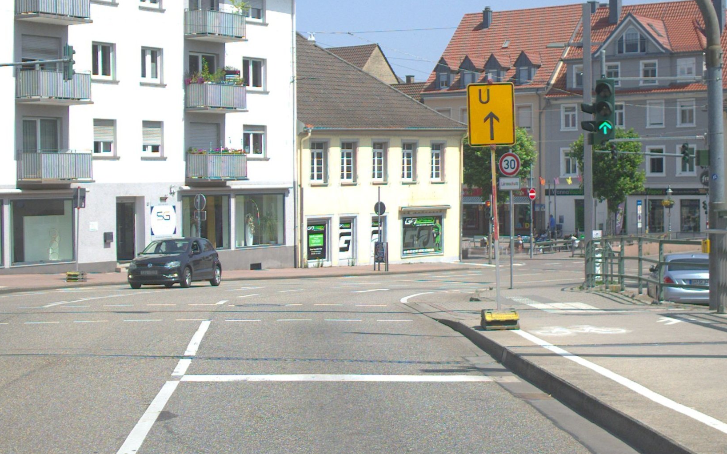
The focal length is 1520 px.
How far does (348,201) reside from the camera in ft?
225

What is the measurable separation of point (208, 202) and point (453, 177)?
44.0 feet

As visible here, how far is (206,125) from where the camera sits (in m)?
60.4

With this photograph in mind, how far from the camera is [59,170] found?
51594 millimetres

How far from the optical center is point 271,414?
38.0 ft

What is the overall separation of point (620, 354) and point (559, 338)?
2.07 metres

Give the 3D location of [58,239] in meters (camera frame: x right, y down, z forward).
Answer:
(-10.92, 0.44, 54.43)

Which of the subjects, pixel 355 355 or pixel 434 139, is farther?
pixel 434 139

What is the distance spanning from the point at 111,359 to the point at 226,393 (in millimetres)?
3321

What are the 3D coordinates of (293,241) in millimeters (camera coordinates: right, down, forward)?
(-3028, 627, 65963)

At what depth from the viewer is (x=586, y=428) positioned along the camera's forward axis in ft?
35.9

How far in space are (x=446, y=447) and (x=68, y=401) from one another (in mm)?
3701

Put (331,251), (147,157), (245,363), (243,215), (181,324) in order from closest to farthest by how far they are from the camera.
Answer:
(245,363)
(181,324)
(147,157)
(243,215)
(331,251)

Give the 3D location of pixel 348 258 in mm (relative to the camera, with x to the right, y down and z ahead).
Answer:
(-684, 1400, 68684)

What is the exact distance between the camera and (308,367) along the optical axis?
1513 cm

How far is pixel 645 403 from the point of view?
11263 millimetres

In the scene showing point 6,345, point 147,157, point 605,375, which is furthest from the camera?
point 147,157

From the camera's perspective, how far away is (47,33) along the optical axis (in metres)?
52.7

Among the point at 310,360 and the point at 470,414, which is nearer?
the point at 470,414

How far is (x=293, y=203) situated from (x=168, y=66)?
9.89 meters

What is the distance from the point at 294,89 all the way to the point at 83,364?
50.3 metres

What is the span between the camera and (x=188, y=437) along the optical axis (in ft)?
33.8
